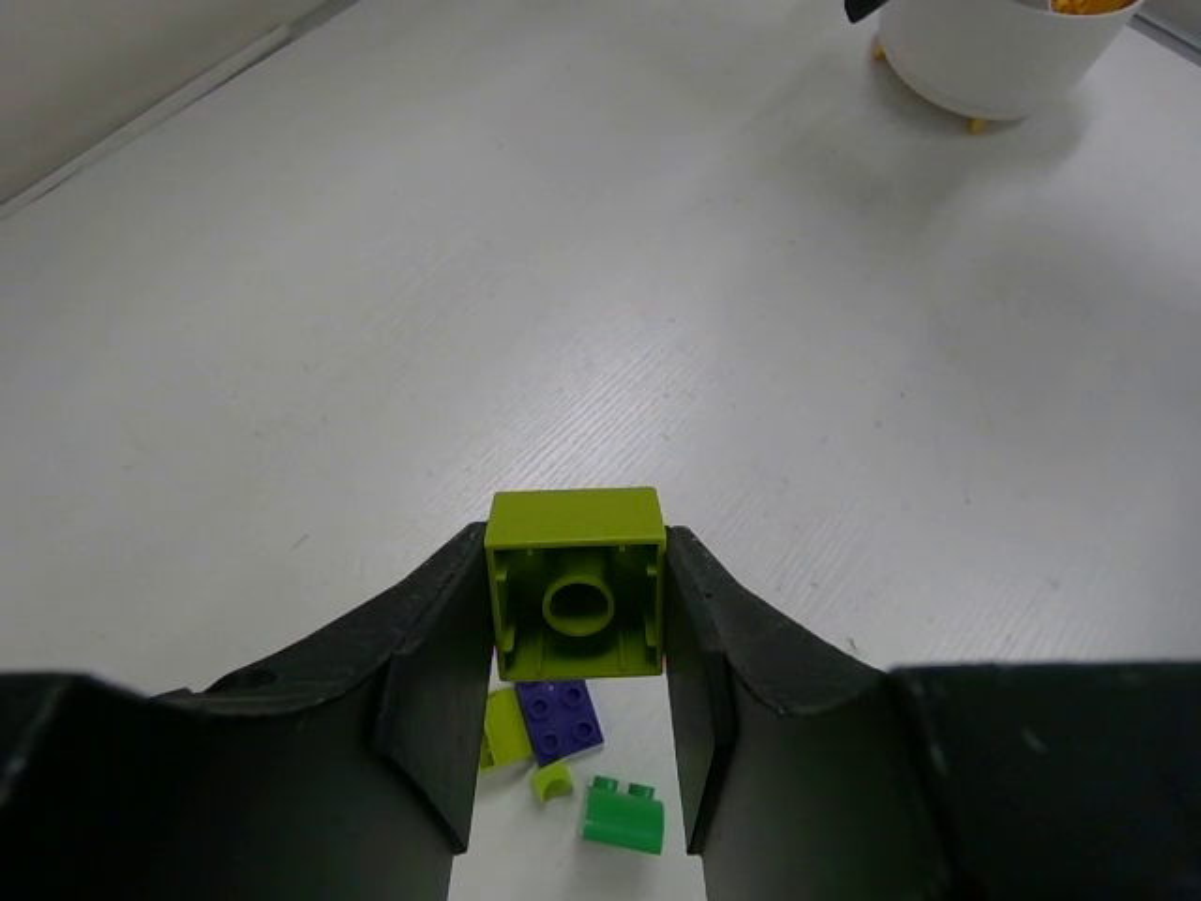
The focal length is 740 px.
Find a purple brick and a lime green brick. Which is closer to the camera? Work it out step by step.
Purple brick: at (560, 719), depth ≈ 33.1 cm
Lime green brick: at (575, 582), depth ≈ 13.1 cm
Compare the depths: 13.1 < 33.1
Closer to the camera: lime green brick
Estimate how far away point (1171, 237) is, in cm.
48.9
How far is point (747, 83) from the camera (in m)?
0.510
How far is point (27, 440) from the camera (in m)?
0.369
